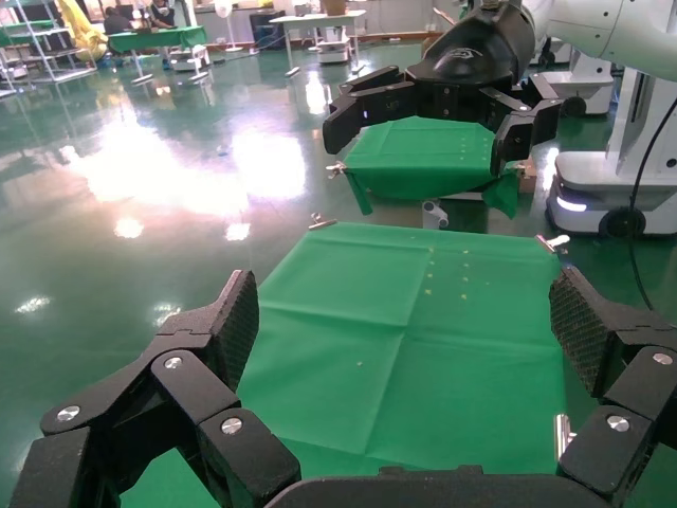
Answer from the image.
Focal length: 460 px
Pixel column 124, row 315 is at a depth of 1.9 m.
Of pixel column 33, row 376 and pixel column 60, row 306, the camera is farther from pixel column 60, row 306.
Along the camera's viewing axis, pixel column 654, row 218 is 1.9 m out.
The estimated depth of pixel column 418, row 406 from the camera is 0.7 m.
